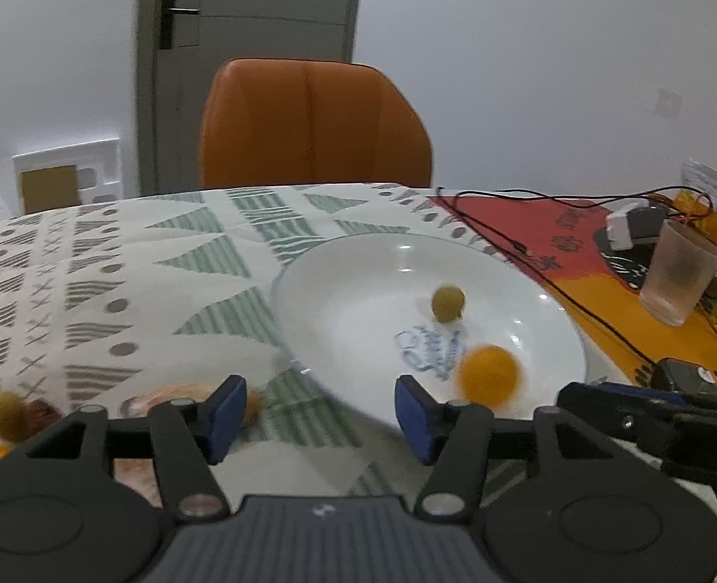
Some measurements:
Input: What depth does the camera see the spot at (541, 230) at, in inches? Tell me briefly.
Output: From the lens, the spot at (541, 230) is about 21.0 inches away.
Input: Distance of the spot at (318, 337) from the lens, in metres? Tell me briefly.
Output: The camera is separated from the spot at (318, 337) by 0.250 metres.
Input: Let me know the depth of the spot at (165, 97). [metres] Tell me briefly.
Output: The spot at (165, 97) is at a depth of 1.321 metres.
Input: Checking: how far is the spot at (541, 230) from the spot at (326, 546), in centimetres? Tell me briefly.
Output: The 3D distance between the spot at (541, 230) and the spot at (326, 546) comes to 56.2 centimetres.
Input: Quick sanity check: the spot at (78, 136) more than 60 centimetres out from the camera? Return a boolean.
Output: true
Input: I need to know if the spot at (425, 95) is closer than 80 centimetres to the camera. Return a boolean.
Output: false
